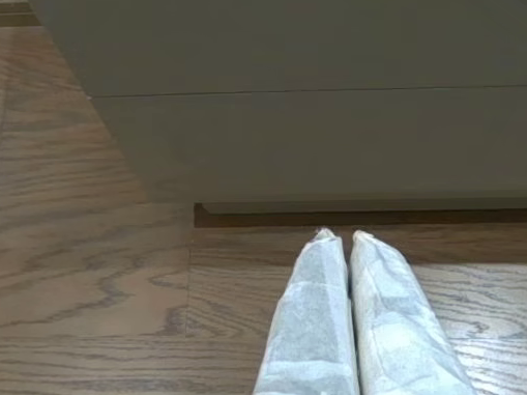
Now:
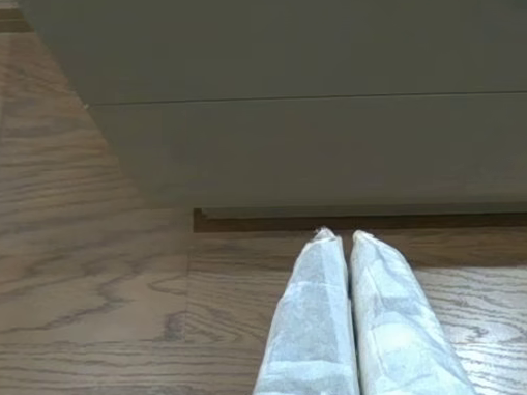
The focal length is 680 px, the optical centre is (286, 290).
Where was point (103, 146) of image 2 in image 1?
[104, 141]
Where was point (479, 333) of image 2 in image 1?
[480, 328]
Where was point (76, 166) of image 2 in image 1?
[77, 160]
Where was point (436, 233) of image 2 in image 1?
[437, 229]
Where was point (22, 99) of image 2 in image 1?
[23, 92]
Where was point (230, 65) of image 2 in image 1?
[234, 58]
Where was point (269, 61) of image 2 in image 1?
[273, 54]
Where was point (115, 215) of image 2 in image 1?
[116, 209]
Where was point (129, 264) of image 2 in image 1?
[131, 259]
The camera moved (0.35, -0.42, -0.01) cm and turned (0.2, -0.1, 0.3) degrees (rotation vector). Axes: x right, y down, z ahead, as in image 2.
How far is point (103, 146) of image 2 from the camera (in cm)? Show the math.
In image 1: (104, 141)
Lens distortion: small
With the camera's turn undone = (104, 141) rotated by (-0.2, 0.1, -0.3) degrees = (105, 145)
Shift in x = 105 − 103 = 2 px, too small to triangulate
Depth ≈ 101.1 cm
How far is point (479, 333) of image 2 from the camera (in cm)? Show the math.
In image 1: (480, 328)
Lens distortion: small
With the camera's turn undone = (480, 328) rotated by (-0.2, 0.1, -0.3) degrees = (482, 329)
Shift in y = 329 − 333 = -4 px, too small to triangulate
Depth ≈ 89.7 cm
